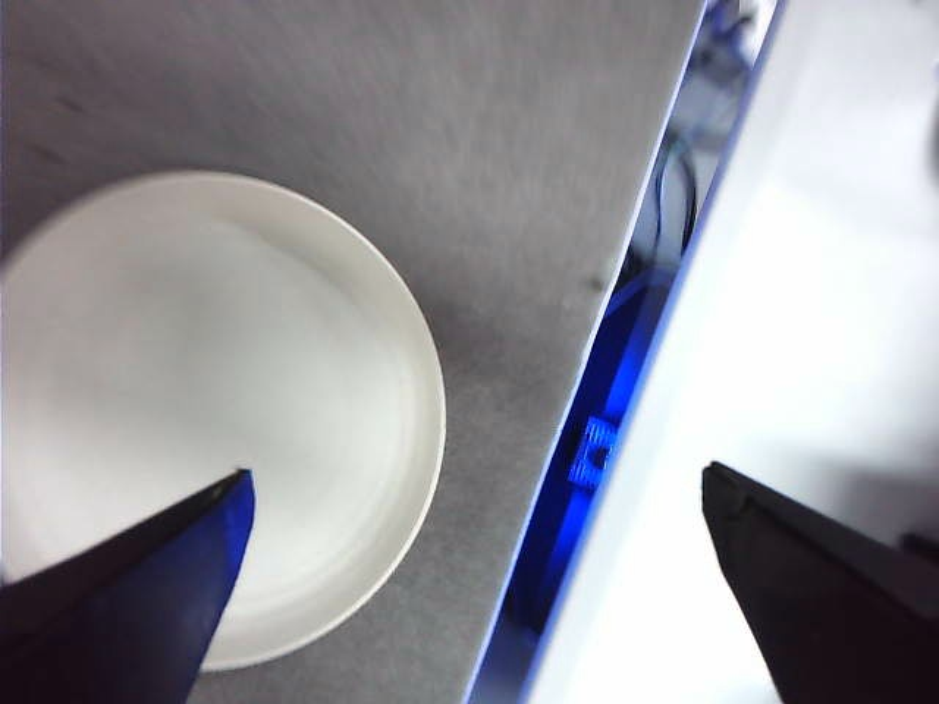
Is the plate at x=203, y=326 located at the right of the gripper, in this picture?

no

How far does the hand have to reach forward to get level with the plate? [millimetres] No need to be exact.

172 mm

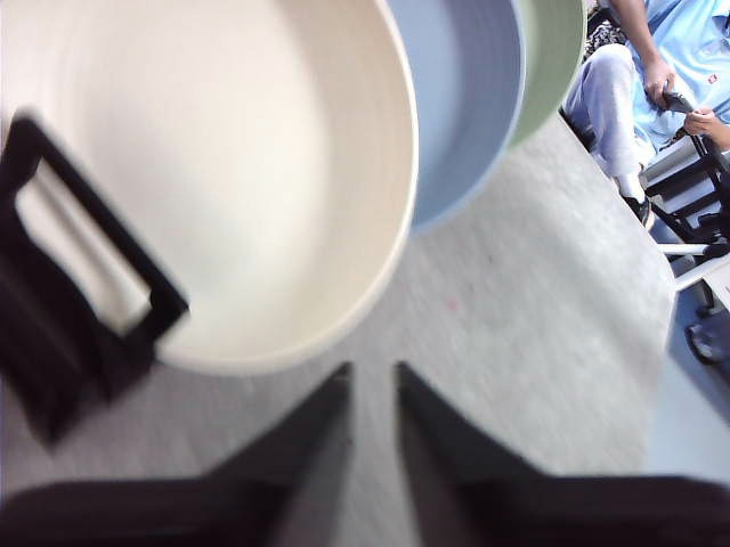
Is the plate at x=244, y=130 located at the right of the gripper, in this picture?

no

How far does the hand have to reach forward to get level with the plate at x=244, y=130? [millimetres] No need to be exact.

143 mm

